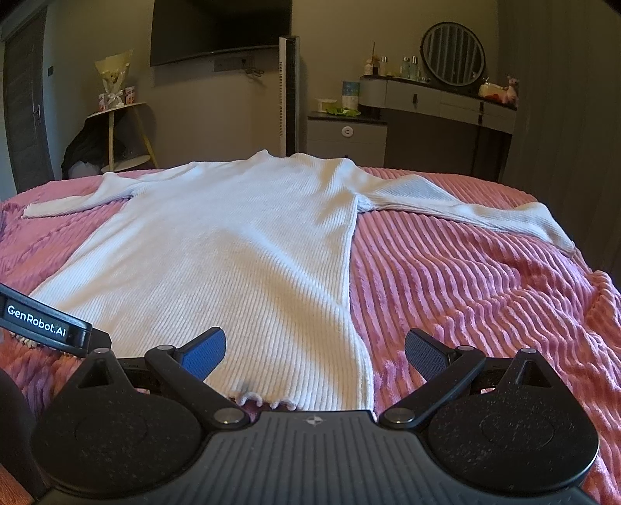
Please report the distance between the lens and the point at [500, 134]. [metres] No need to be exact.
1.35 metres
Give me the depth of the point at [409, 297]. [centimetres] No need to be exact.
29 centimetres
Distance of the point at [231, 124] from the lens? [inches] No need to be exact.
69 inches
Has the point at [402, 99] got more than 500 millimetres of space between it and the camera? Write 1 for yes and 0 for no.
1
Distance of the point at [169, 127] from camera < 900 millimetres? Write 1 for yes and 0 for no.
0
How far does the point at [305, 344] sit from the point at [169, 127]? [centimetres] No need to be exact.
212 centimetres
